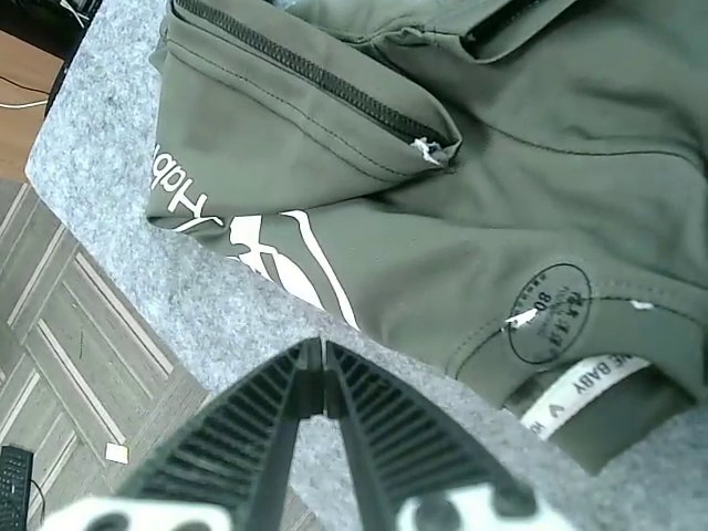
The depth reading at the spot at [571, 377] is 14.8 cm.
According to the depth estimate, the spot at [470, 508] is 7.3 cm from the camera.
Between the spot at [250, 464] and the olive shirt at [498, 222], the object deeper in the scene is the olive shirt at [498, 222].
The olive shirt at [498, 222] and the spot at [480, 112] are 4.4 cm apart.
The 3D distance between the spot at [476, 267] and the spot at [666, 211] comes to 5.8 cm.
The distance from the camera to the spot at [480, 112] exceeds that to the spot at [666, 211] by 4.0 cm.
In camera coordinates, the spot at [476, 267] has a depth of 16.7 cm.
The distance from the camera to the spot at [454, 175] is 19.3 cm.
